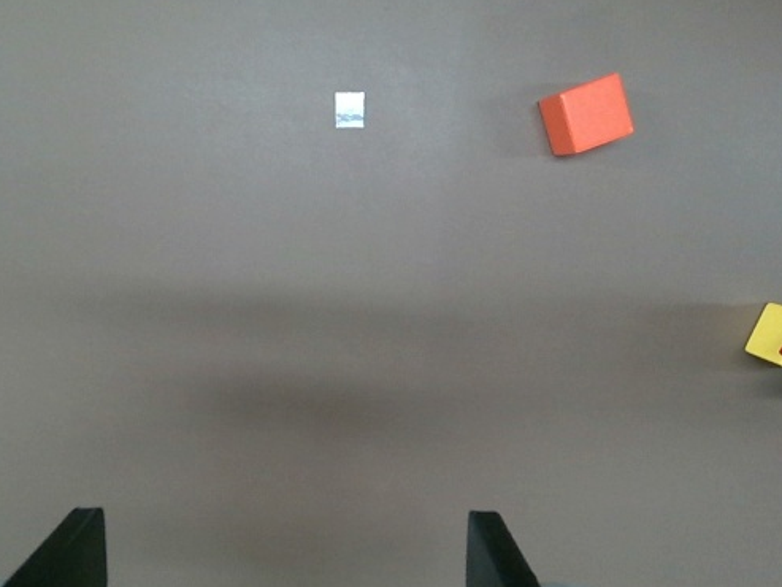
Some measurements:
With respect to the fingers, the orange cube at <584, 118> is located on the right.
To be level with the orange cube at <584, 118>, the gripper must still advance 33.3 cm.
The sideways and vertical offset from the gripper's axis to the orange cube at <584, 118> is 21.2 cm right and 17.1 cm up.
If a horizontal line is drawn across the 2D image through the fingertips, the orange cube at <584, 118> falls above it.
